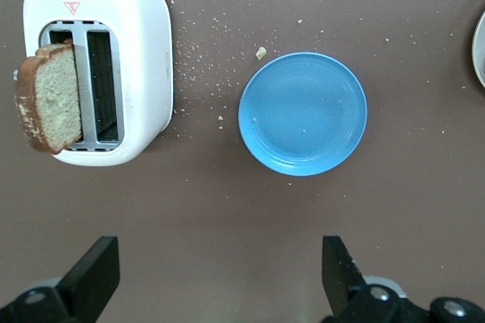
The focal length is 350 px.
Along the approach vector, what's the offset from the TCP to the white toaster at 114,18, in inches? 8.5 in
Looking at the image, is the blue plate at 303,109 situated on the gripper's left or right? right
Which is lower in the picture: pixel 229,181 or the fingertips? the fingertips
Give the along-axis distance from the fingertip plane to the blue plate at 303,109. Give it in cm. 38.7 cm
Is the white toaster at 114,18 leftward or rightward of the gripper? left
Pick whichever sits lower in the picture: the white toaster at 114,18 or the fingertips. the fingertips
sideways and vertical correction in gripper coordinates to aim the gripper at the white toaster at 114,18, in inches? left 5.0 in and up 5.7 in
